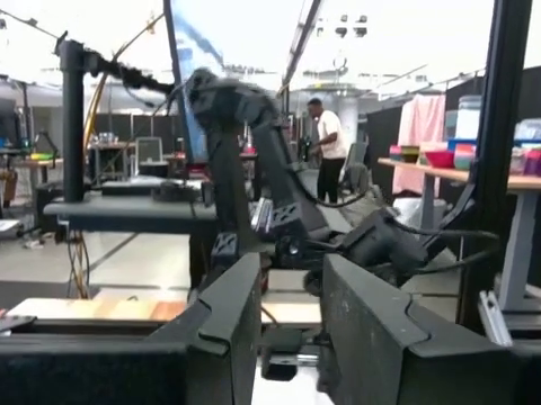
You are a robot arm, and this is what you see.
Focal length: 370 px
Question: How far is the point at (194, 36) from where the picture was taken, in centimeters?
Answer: 88.2

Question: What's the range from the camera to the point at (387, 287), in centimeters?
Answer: 8.3

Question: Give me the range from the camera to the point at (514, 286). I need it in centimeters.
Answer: 209.6

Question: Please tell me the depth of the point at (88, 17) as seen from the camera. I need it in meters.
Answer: 3.908

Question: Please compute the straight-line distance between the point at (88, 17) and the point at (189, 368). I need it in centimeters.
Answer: 480.3

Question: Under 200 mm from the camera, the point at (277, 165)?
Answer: no

